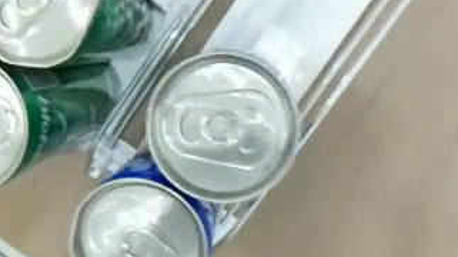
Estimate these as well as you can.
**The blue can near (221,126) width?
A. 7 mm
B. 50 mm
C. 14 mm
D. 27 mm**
B

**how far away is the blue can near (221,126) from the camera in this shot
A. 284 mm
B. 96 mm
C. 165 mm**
C

